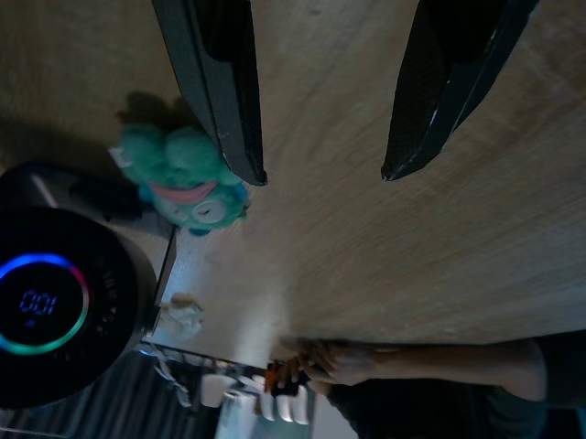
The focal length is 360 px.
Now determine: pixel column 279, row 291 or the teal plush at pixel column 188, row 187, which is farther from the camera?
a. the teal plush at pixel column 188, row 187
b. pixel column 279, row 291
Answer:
b.
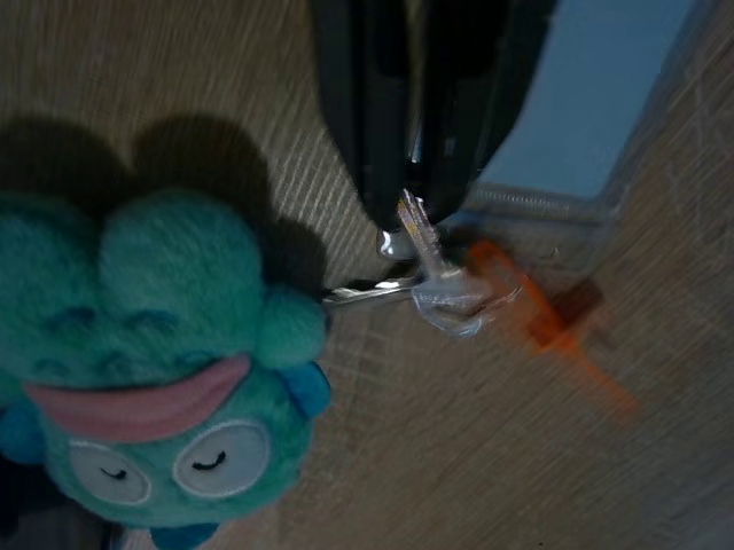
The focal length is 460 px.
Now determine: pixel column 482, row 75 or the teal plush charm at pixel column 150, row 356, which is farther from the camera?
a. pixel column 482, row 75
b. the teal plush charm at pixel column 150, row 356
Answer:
b.
